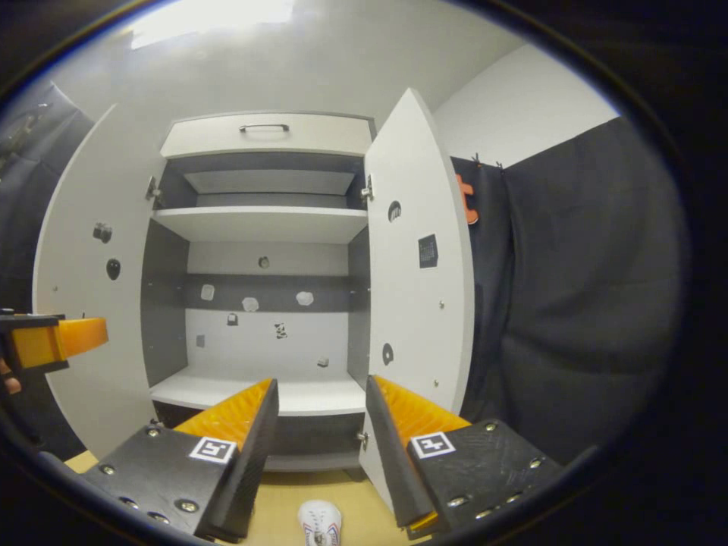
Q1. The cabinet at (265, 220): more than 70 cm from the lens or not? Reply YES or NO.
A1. NO.

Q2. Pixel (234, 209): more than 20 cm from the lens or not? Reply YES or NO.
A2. YES.

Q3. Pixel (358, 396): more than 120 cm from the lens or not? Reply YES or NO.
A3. NO.

